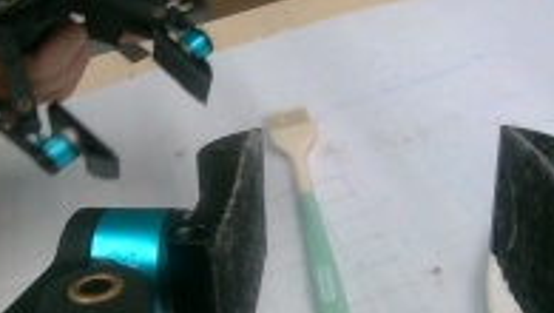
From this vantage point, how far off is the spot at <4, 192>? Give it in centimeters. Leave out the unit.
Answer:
46
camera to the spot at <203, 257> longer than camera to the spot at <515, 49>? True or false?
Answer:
false
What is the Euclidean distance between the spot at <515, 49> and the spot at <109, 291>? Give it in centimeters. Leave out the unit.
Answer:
47
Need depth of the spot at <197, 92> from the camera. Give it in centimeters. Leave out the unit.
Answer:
32
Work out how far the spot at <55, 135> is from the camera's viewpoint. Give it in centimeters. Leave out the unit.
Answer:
28
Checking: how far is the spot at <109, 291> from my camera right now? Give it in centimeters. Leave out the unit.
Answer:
7
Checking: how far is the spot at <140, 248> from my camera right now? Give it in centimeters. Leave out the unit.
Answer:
8
